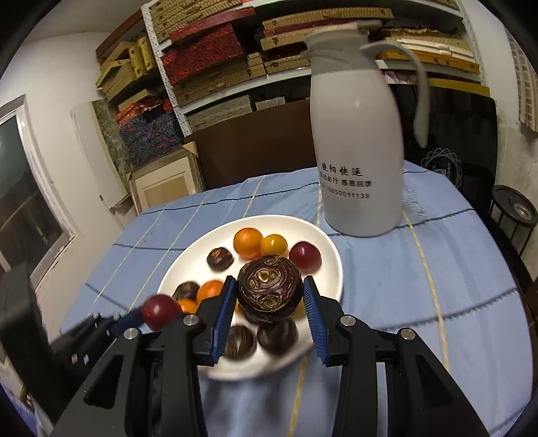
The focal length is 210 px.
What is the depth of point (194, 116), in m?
1.03
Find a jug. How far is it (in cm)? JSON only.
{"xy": [357, 135], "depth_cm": 21.2}
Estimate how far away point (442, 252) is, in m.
0.21
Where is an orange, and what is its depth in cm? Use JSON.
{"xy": [247, 240], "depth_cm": 29.1}
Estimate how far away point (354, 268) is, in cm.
25.4
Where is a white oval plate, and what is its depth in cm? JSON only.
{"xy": [191, 266], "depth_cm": 32.0}
